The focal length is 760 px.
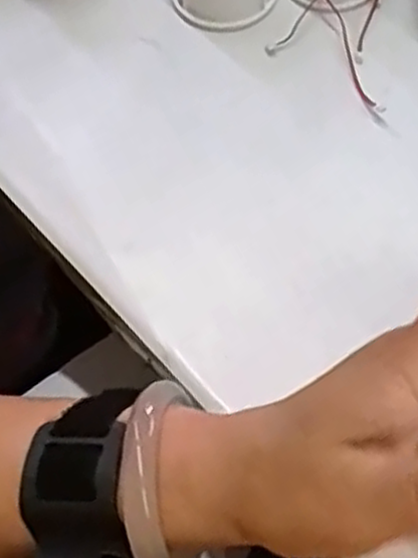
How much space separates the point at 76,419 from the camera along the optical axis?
28.0cm

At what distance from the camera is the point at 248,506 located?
234 millimetres

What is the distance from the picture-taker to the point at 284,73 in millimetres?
388

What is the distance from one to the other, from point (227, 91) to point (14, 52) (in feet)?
0.389

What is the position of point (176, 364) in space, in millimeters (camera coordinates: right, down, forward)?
(-14, 37, 337)

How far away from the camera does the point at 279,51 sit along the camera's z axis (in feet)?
1.279

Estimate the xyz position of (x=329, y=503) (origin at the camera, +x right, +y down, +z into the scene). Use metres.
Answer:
(0.034, 0.062, 0.213)

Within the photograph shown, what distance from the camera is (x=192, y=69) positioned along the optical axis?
395 millimetres

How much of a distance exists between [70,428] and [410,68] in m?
0.245

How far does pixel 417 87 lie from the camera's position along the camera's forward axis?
375 millimetres

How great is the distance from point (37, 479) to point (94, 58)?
0.741ft

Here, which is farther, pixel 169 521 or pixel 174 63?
pixel 174 63

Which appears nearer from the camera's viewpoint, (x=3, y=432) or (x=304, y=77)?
(x=3, y=432)

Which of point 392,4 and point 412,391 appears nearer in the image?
point 412,391

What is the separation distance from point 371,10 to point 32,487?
0.939ft

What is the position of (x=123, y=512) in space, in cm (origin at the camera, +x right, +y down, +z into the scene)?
(-2.8, 7.7, 26.2)

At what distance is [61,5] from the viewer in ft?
1.384

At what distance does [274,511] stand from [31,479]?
9.3 centimetres

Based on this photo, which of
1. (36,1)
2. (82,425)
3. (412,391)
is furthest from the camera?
(36,1)

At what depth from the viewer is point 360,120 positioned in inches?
14.76

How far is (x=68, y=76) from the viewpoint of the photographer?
40.1cm

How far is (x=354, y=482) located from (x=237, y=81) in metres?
0.243

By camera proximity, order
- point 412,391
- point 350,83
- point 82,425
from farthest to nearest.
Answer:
point 350,83
point 82,425
point 412,391
